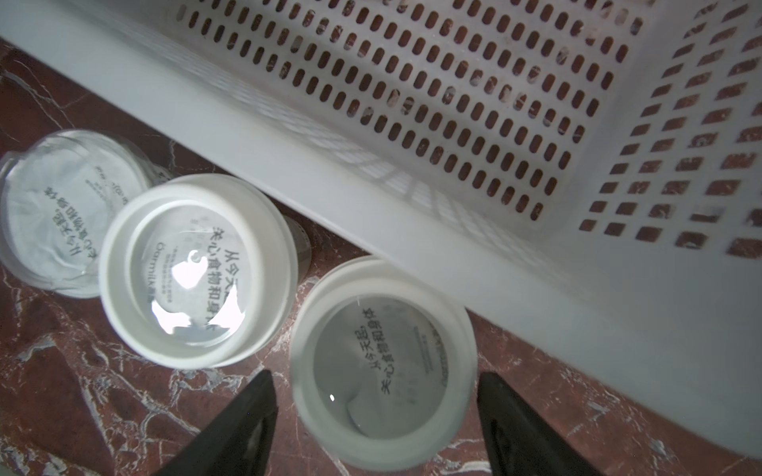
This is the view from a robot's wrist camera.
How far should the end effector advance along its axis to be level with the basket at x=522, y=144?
Approximately 10 centimetres.
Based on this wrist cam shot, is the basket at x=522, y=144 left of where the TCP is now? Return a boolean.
False
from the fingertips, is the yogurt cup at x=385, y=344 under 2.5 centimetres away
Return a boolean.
True
